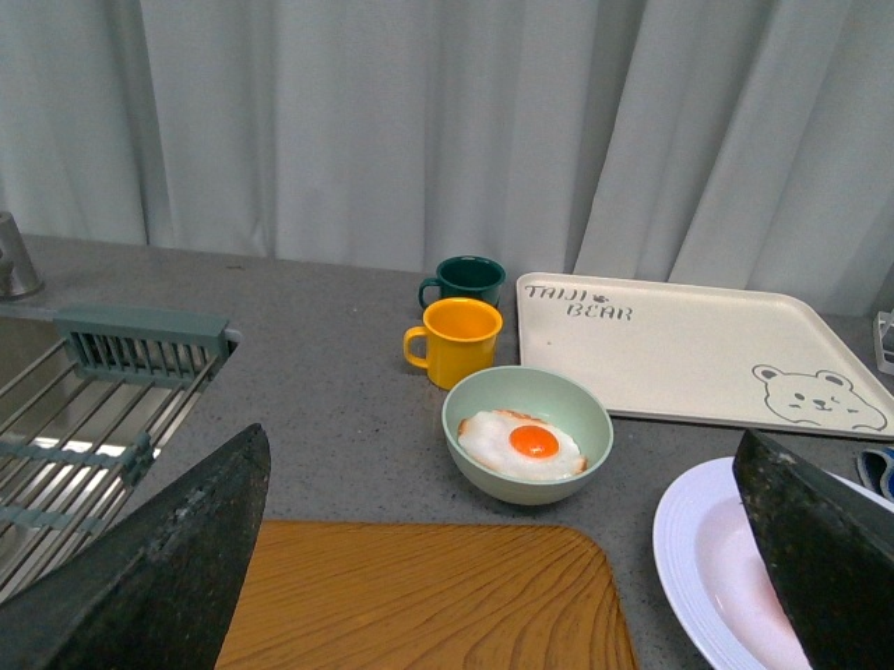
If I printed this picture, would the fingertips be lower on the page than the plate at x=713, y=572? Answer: No
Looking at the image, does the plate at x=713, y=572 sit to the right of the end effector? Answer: Yes
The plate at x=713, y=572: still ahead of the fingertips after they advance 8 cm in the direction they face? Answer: Yes
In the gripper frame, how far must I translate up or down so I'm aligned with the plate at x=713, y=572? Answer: 26.2 cm down
